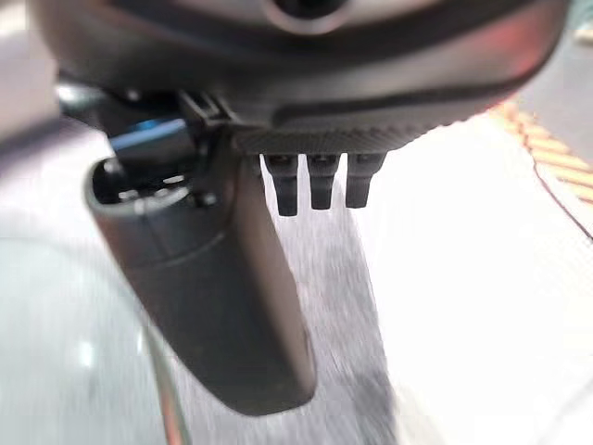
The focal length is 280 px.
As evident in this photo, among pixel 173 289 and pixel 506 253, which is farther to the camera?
pixel 506 253

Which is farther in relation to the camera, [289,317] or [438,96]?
[289,317]

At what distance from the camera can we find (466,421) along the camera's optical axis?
312 millimetres

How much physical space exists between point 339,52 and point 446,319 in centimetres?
42.2

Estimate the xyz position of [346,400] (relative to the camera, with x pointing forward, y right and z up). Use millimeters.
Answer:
(349, 64, -211)

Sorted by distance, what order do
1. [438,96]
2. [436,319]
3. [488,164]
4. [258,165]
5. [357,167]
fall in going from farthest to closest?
[488,164], [436,319], [357,167], [258,165], [438,96]

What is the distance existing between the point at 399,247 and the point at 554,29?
447mm

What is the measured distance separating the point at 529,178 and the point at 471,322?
0.32 meters

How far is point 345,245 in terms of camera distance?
485 mm

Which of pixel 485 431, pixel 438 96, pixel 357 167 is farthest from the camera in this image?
pixel 485 431

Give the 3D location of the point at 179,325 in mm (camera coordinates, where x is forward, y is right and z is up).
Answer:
(68, -28, -23)

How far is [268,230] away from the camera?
0.08 m

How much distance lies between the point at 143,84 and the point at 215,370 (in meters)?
0.07

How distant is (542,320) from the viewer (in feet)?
1.17

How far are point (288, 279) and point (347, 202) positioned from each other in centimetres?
7.2

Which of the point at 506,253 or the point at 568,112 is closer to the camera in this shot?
the point at 506,253

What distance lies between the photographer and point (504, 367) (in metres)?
0.34

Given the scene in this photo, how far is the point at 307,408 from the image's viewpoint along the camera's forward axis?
13.82 inches

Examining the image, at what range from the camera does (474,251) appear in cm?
43.9

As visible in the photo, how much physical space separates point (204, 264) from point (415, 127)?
0.06 metres

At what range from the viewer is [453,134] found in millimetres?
622

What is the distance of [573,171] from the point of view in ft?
1.62

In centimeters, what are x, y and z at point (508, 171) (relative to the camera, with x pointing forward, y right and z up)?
(53.3, 40.7, 11.7)
